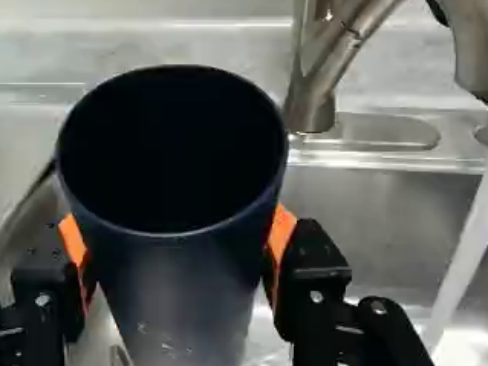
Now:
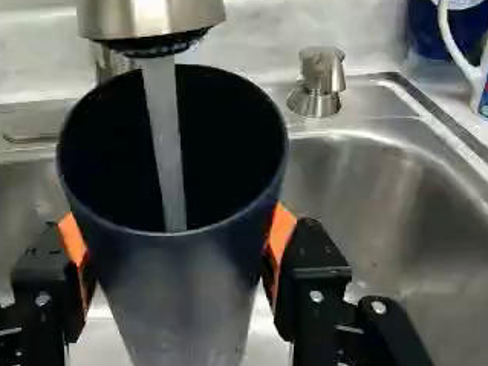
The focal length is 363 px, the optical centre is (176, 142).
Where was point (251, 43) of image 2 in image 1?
[433, 68]
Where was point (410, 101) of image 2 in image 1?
out of view
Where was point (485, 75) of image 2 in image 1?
out of view
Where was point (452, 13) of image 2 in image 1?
out of view
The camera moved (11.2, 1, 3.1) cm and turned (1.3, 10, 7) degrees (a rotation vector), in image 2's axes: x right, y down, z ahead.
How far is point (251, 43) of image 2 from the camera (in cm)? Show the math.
Same point in image 1: (433, 68)
Lens distortion: small
Corrected for the turn = (433, 68) rotated by (-1.3, -10, -7) degrees = (338, 59)
Shift in x = 338 - 251 = 87 px
Pixels from centre = 338 - 176 = 162 px
Depth = (focal length * move right - pixels from centre * move ahead) / shift = (363 * 11.2 - 162 * 3.1) / 87 = (4065.6 - 502.2) / 87 = 3563.4 / 87 = 41.0 cm
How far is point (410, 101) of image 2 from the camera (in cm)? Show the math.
Same point in image 1: out of view, so can't triangulate
Depth by eye ~ 34.0 cm
